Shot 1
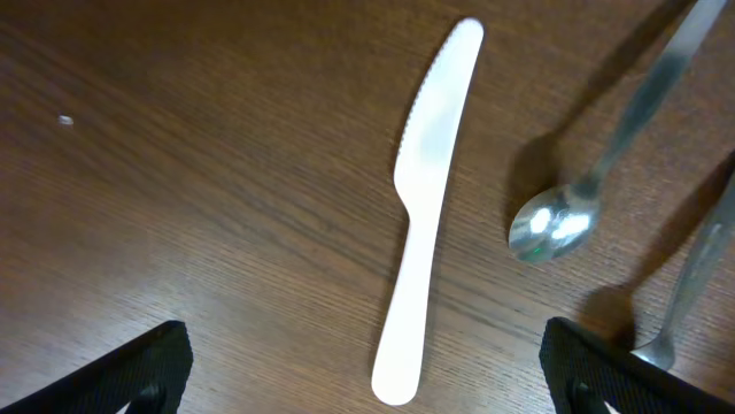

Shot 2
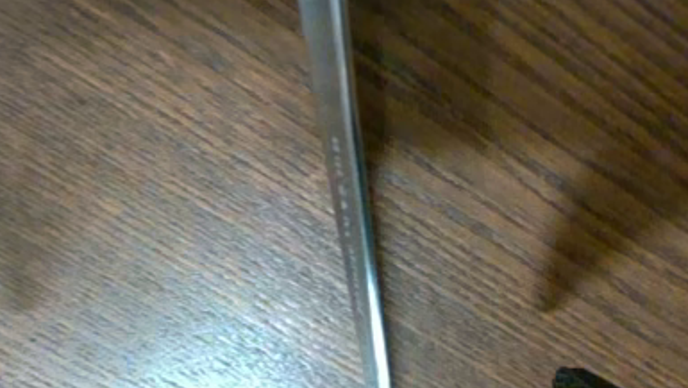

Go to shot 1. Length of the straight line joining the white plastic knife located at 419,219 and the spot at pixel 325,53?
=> That's roughly 8.1 cm.
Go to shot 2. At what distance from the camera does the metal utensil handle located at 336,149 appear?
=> Around 9.8 cm.
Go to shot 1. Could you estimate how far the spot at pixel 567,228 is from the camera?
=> About 14.4 cm from the camera.
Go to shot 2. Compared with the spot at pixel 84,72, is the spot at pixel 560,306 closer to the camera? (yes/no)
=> No
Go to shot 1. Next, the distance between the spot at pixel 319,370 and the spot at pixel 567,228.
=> Just about 13.4 cm.
